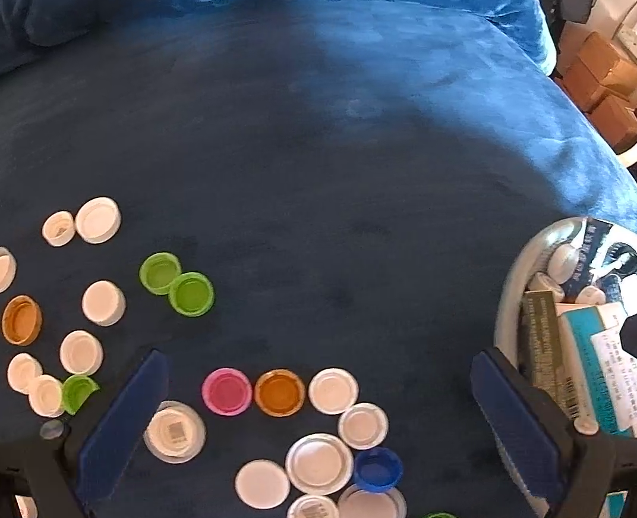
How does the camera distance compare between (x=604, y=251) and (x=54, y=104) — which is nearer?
(x=604, y=251)

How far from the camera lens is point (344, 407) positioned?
21.7cm

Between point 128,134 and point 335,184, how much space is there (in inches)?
8.45

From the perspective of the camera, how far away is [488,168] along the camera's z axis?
34.1 centimetres

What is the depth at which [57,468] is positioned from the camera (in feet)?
0.17

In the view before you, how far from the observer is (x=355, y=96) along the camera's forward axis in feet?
1.21

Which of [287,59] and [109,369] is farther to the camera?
[287,59]

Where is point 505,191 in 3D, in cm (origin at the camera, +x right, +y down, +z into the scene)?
(18.7, -6.6, 32.8)

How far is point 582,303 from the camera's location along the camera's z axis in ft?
0.70

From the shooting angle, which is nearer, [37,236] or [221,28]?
[37,236]

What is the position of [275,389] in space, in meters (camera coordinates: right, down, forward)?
(-0.027, 0.082, 0.220)

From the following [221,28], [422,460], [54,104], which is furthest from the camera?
[221,28]

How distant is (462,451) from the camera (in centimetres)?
21.3

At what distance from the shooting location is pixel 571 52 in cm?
114.3

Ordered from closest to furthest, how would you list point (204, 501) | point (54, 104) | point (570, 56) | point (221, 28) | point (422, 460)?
point (204, 501)
point (422, 460)
point (54, 104)
point (221, 28)
point (570, 56)

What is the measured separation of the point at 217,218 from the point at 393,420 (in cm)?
19.9

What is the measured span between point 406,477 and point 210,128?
33.5cm

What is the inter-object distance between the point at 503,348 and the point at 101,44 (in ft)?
1.88

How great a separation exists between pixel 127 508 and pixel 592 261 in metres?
0.37

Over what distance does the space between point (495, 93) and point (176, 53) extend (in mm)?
415

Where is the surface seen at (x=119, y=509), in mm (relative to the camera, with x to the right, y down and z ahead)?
(-131, 166, 172)

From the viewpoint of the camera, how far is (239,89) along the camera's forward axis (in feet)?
1.17

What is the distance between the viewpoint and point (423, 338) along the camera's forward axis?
252mm
